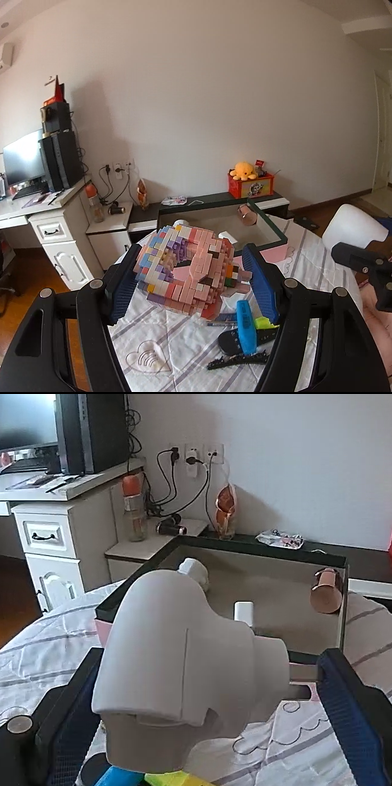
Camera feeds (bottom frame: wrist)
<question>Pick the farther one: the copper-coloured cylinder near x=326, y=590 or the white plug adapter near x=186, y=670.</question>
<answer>The copper-coloured cylinder</answer>
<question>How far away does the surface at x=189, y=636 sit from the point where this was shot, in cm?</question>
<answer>Approximately 9.0 cm</answer>
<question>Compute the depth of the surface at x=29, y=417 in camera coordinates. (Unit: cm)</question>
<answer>Approximately 140.5 cm</answer>
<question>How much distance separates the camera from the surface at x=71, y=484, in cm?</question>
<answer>Approximately 113.4 cm</answer>
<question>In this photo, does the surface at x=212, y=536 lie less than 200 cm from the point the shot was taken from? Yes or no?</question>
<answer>Yes</answer>
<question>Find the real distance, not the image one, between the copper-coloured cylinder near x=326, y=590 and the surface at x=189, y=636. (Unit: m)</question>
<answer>Approximately 0.394 m</answer>
